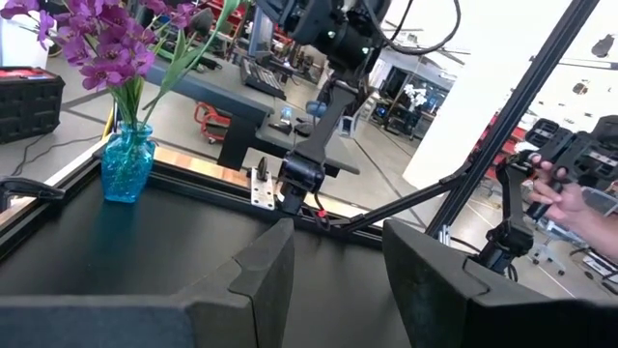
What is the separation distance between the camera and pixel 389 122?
549.6 centimetres

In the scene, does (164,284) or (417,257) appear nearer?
(417,257)

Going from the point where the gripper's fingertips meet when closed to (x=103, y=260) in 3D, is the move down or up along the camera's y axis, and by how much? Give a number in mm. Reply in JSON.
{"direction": "down", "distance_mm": 87}

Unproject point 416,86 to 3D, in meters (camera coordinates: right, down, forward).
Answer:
(1.738, -1.497, 5.169)

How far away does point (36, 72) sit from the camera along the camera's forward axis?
6.315 feet

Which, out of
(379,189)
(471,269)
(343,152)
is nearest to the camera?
(471,269)

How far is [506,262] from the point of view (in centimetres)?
83.3

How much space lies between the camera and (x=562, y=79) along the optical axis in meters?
4.28

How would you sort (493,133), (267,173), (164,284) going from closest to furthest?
(164,284)
(493,133)
(267,173)

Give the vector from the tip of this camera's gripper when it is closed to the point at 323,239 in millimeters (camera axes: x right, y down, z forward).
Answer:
(16, 113, 554)

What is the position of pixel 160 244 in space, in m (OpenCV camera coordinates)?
(-0.222, 0.099, 0.458)

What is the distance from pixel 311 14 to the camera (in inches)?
15.93

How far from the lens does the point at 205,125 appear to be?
3.25 meters

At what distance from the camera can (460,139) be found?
13.200 feet

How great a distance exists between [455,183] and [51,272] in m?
0.71

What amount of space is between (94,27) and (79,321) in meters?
0.40

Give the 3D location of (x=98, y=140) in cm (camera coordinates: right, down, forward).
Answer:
(-157.0, -26.6, 227.7)

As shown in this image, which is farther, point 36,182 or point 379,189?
point 379,189

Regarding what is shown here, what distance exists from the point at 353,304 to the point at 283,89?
31.92 inches

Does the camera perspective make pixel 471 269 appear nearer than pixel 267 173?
Yes

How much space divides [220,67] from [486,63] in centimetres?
383.4

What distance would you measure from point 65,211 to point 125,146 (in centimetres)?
12.0

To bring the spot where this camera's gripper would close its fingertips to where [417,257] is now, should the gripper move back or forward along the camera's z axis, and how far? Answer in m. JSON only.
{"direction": "back", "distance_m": 0.032}

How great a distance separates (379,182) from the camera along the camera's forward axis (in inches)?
164.41

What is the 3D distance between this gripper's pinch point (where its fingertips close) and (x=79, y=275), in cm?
38.8

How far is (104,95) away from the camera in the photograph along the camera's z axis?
3065mm

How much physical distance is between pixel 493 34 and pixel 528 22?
362 millimetres
